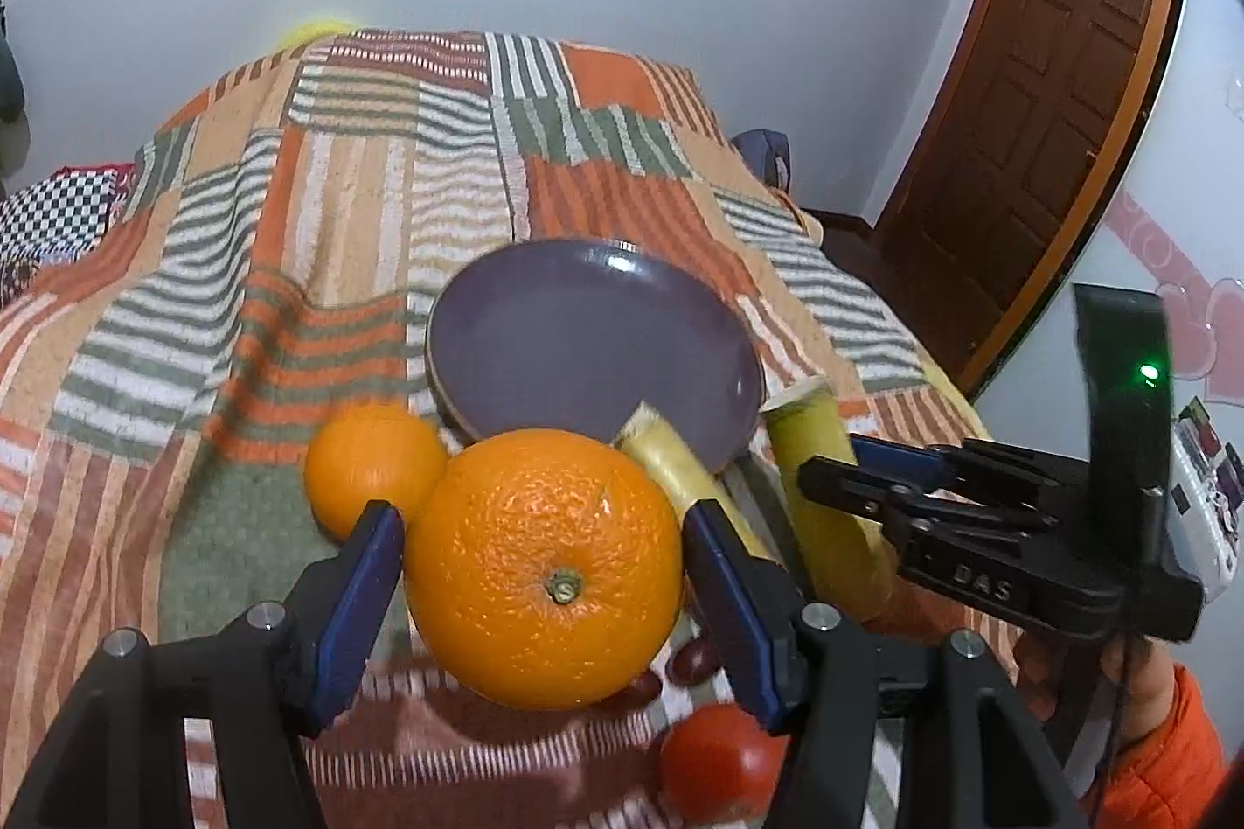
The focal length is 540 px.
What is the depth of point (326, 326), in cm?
30.2
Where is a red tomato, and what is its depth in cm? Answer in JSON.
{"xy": [721, 768], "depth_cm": 12.9}
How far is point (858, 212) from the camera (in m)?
2.003
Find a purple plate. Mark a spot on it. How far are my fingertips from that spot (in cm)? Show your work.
Where the fingertips would meet: pixel (546, 511), depth ≈ 13.1 cm
Purple plate: pixel (546, 333), depth ≈ 31.0 cm
Forward = object depth - fingertip depth = 31.0 - 13.1 = 17.9 cm
Right of the fingertips ≈ 0.0 cm
Down from the fingertips ≈ -5.7 cm
Distance = sqrt(forward^2 + right^2 + down^2) = sqrt(17.9^2 + 0.0^2 + (-5.7)^2) = 18.8 cm
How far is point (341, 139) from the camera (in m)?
0.402
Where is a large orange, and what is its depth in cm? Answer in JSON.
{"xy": [542, 554], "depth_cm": 9.8}
